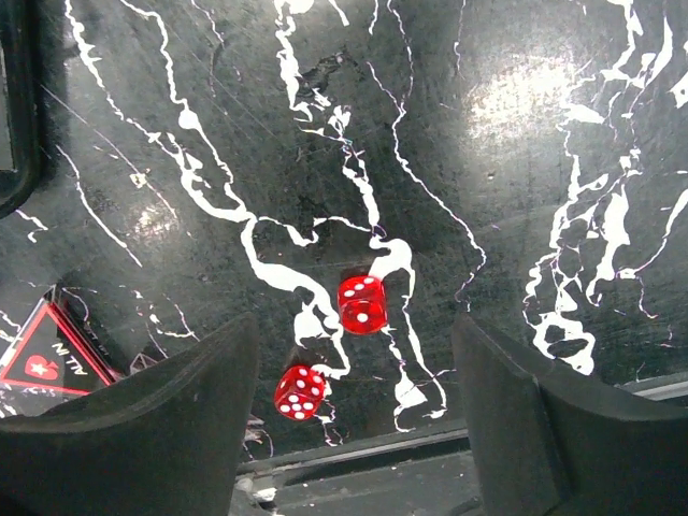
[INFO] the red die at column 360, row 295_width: 2 centimeters.
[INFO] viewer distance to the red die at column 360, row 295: 18 centimeters.
